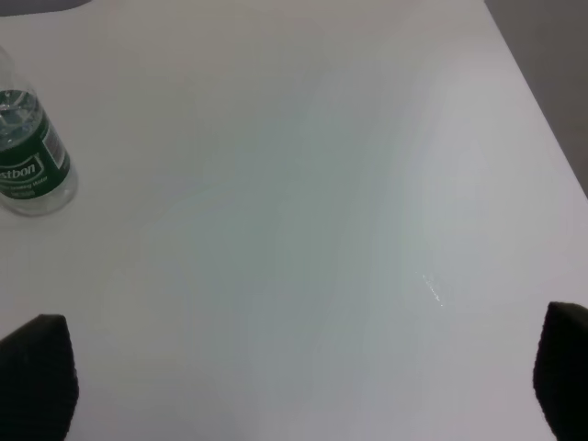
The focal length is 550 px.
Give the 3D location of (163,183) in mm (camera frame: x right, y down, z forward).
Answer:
(-102, -33, 444)

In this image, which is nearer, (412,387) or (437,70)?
(412,387)

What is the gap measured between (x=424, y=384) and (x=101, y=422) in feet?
0.66

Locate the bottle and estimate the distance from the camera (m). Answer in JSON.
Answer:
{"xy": [29, 156], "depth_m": 0.350}

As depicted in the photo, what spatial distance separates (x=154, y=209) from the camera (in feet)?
1.41

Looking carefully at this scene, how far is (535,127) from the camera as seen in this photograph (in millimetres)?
488

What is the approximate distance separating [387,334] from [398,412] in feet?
0.17

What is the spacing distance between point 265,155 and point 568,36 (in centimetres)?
43.9

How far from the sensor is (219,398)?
0.34 meters

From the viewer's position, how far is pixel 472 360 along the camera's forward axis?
1.184 ft

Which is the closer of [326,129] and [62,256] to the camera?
[62,256]

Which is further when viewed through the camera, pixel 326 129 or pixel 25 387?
pixel 326 129

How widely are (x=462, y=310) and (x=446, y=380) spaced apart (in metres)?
0.05

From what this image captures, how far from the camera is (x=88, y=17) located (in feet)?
1.88

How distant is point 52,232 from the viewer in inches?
16.26

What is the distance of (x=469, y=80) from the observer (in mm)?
525

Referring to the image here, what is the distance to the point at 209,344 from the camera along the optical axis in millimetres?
366

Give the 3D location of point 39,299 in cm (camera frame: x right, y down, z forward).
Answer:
(-17.3, 5.1, 38.1)
